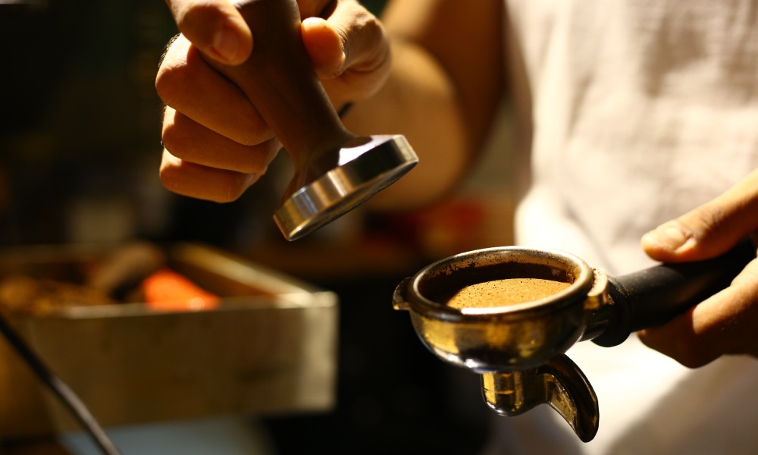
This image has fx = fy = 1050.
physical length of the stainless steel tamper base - 5.7 cm
